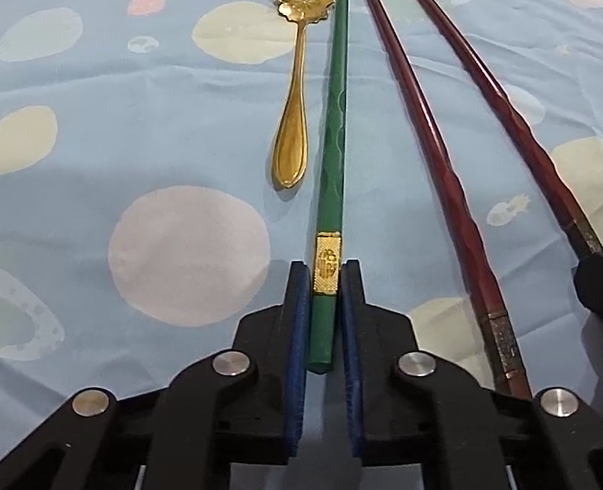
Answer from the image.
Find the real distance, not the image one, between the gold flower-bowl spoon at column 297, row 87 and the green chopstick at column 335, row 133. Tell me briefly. 28 mm or so.
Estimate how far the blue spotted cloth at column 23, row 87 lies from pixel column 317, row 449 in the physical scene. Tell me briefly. Estimated: 178 mm.
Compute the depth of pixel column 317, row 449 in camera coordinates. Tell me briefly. Maybe 111 mm.
